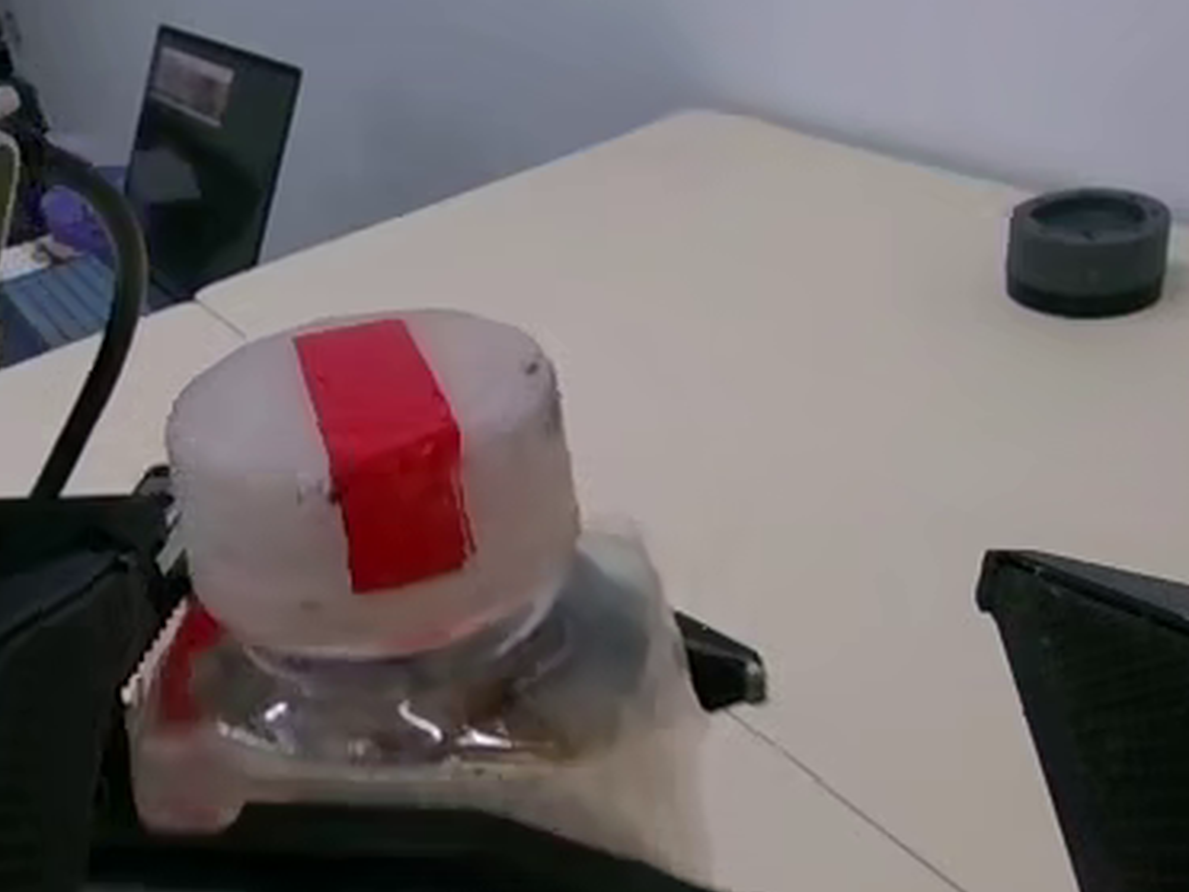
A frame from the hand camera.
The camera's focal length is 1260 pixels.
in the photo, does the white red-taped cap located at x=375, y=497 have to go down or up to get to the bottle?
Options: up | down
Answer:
down
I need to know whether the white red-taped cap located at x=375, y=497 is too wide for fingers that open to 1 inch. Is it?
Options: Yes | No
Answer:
Yes
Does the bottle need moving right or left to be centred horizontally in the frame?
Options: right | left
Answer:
right
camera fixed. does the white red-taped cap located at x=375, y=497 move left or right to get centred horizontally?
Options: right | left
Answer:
right
